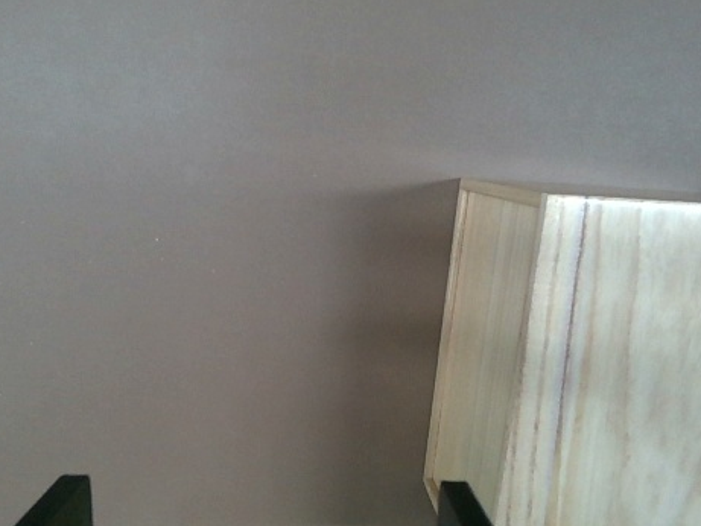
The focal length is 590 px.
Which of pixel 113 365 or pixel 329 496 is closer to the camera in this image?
pixel 113 365

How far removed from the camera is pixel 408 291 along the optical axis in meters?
0.64

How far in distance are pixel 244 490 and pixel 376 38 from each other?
0.51m

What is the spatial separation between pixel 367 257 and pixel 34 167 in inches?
13.87

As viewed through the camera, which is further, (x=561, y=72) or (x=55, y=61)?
(x=561, y=72)

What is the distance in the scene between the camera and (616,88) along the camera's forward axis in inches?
24.42

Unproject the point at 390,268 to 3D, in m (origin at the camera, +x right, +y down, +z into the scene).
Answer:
(0.041, 0.006, 0.630)

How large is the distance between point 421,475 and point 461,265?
0.834ft

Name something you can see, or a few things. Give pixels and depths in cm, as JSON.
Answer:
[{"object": "box", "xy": [618, 394], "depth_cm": 44.6}]

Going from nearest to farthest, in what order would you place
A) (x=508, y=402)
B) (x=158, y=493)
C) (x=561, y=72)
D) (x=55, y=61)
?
(x=508, y=402) < (x=55, y=61) < (x=561, y=72) < (x=158, y=493)

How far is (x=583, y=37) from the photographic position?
0.61 metres

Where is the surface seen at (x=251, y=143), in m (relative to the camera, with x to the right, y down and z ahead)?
(-0.100, -0.120, 0.593)

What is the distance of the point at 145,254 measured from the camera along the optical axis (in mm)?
602

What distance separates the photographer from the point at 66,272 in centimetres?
59.7

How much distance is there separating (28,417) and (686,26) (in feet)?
2.62

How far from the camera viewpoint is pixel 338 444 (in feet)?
2.17

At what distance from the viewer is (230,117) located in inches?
23.09

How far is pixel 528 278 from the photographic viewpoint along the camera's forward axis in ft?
1.42
